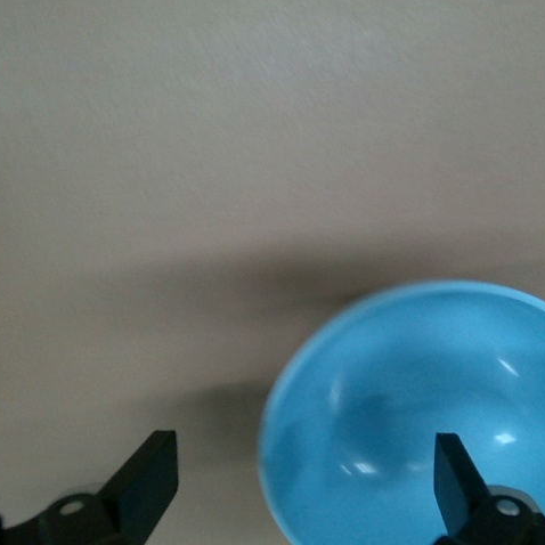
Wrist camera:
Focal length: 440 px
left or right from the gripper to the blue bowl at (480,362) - right
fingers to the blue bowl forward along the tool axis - 3 centimeters
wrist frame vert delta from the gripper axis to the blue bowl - 2 centimeters up
